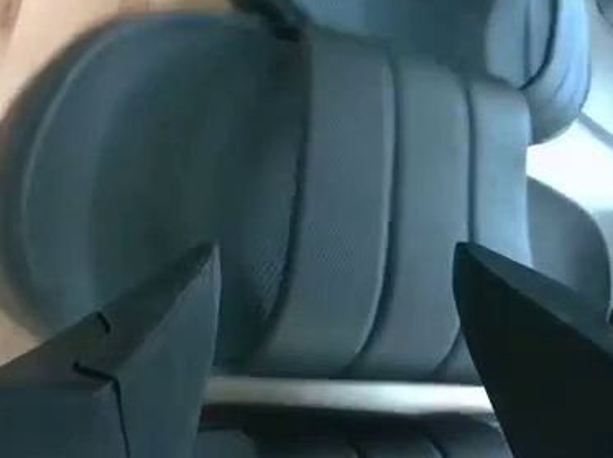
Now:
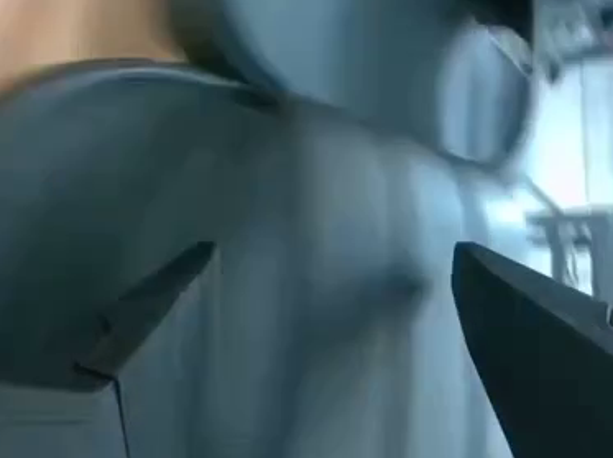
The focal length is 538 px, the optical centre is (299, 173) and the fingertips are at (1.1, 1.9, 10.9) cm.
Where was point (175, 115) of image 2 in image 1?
[220, 58]
